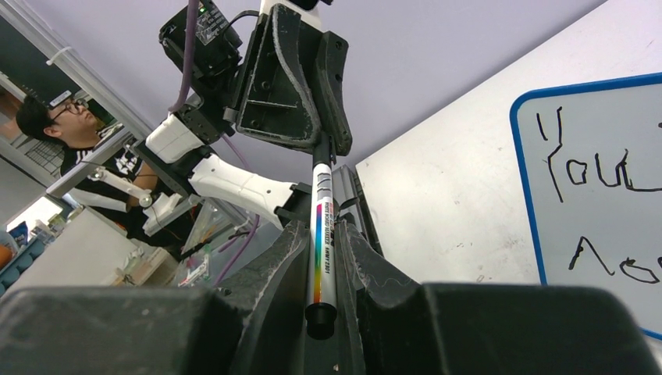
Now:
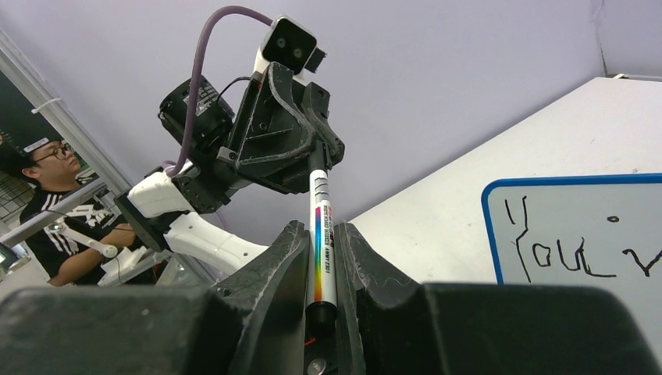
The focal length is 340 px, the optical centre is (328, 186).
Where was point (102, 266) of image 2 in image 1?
[144, 212]
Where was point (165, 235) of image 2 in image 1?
[190, 180]
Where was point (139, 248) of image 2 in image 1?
[174, 193]
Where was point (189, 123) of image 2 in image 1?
[188, 58]
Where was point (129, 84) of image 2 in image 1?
[135, 25]
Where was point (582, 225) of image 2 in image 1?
[626, 135]
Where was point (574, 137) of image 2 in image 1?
[628, 41]
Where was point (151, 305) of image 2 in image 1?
on the gripper
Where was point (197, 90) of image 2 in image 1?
[195, 21]
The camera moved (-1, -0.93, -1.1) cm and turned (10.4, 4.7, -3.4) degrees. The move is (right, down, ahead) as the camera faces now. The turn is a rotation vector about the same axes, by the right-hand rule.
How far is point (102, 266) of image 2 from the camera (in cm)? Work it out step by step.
In image 1: (144, 212)
Lens distortion: small
Corrected for the turn = (144, 212) rotated by (-10.4, -4.7, 3.4) degrees = (97, 266)
Parallax in x = 97 - 102 = -5 px, too small to triangulate
Estimated depth ≈ 139.9 cm
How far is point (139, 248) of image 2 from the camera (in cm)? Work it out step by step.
In image 1: (174, 193)
Lens distortion: small
Corrected for the turn = (174, 193) rotated by (-10.4, -4.7, 3.4) degrees = (134, 247)
Parallax in x = 134 - 139 = -5 px, too small to triangulate
Estimated depth ≈ 142.7 cm
